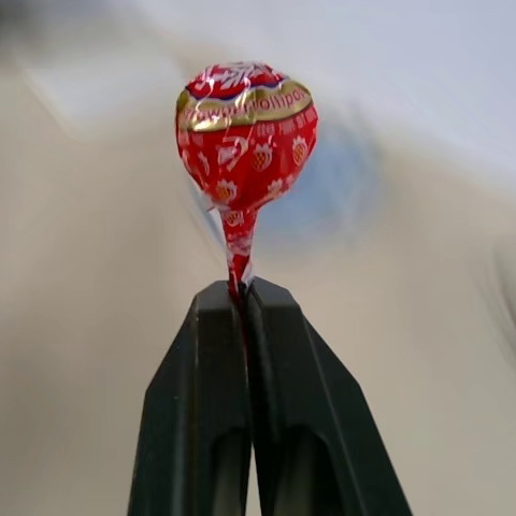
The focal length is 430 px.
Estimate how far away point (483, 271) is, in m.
0.384
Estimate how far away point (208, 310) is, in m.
0.079
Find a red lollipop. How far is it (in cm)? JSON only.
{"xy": [245, 117], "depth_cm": 8.1}
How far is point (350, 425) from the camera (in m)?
0.060
